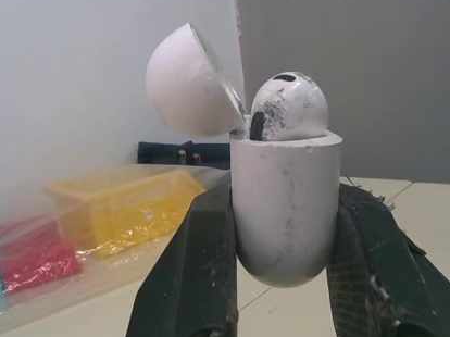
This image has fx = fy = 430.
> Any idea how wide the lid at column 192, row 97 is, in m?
0.013
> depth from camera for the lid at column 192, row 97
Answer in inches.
3.0
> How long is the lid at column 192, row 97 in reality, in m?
0.020
